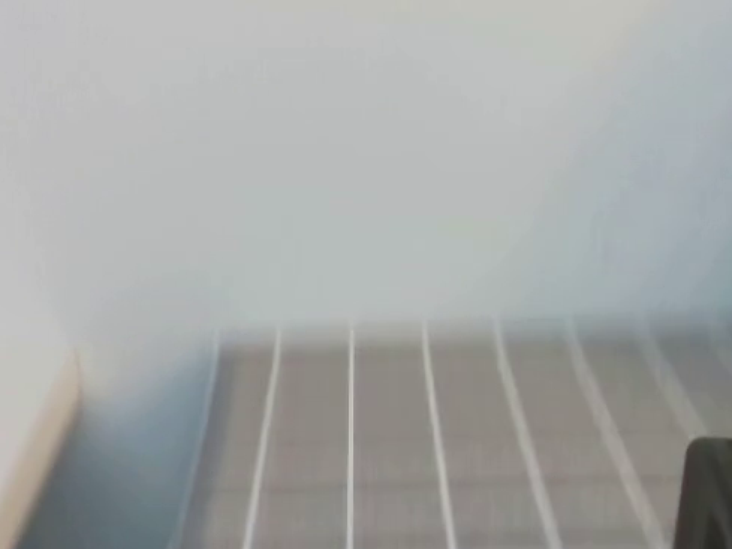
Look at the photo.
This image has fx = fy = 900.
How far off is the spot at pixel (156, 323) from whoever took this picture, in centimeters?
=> about 63.3 cm
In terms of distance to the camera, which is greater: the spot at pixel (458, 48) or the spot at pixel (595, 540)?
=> the spot at pixel (458, 48)
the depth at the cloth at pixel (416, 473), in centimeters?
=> about 49.9 cm
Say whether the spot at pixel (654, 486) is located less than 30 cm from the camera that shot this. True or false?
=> false
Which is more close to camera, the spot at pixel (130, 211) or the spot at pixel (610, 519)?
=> the spot at pixel (610, 519)
